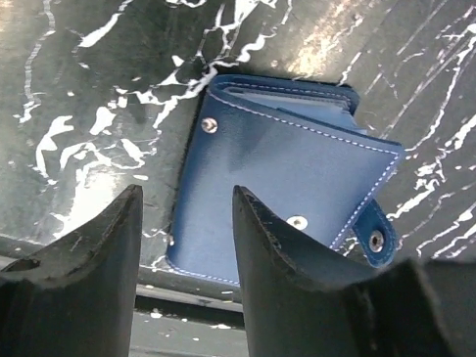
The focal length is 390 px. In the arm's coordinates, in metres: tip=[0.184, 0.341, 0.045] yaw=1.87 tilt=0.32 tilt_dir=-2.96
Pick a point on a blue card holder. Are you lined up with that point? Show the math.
Blue card holder: at (284, 138)
Spot straight below the gripper: (187, 164)
Error right in the image ≈ 0.039 m
Error up in the image ≈ 0.017 m
Image right, in the arm's axes = (cos(yaw), sin(yaw)) = (cos(1.87), sin(1.87)) = (-0.295, 0.956)
Image up, in the arm's axes = (-sin(yaw), cos(yaw)) = (-0.956, -0.295)
Move = error right × image right + error up × image up = 0.039 × (-0.295, 0.956) + 0.017 × (-0.956, -0.295) = (-0.028, 0.032) m
Goal = tip + move = (0.184, 0.341) + (-0.028, 0.032) = (0.156, 0.373) m
Distance to move = √((-0.028)² + 0.032²) = 0.043 m
Lined up (within 0.02 m)? 0.043 ≥ 0.02, so no
